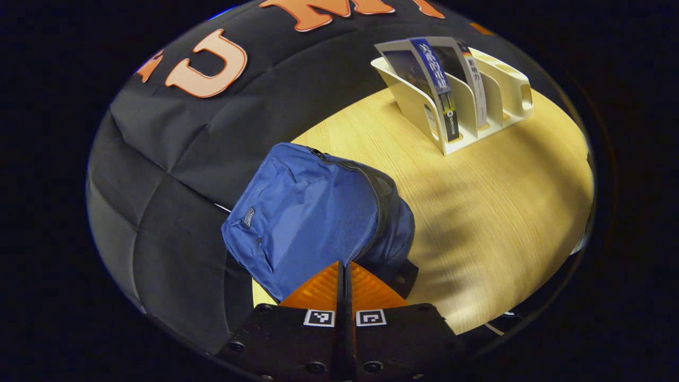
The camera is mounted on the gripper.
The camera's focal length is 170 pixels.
> Say whether the surface at <343, 97> sits closer to the lens than the surface at <349, 271> does.
[1] No [2] Yes
[1]
> Compute the depth of the surface at <330, 167> in camera coordinates.
[1] 63 millimeters [2] 134 millimeters [3] 286 millimeters
[3]
> What's the camera's distance to the surface at <229, 281>?
[1] 486 millimeters [2] 262 millimeters [3] 903 millimeters [4] 141 millimeters
[1]
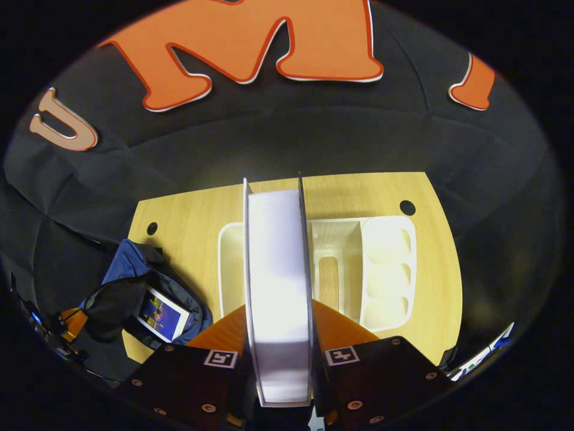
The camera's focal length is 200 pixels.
> Say whether the surface at <148, 222> sits closer to the lens than the surface at <136, 142> does.
[1] No [2] Yes
[1]
> Compute the depth of the surface at <353, 232> in camera coordinates.
[1] 325 millimeters [2] 871 millimeters [3] 532 millimeters
[1]
> What's the camera's distance to the surface at <240, 168>?
[1] 473 millimeters [2] 229 millimeters
[1]
